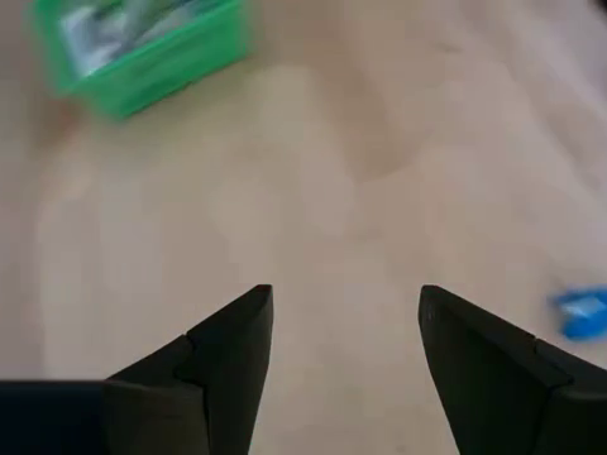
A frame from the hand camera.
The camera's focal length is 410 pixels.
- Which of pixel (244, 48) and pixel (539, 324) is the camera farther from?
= pixel (244, 48)
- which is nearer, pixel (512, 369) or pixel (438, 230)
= pixel (512, 369)
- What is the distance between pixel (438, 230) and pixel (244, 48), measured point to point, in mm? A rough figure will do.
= 219
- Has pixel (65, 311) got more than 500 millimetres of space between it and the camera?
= No
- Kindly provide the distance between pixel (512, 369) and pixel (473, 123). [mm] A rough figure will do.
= 270
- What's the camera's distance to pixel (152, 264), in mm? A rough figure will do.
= 288
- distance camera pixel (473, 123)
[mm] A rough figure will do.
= 299
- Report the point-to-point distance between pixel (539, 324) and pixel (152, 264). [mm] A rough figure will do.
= 253
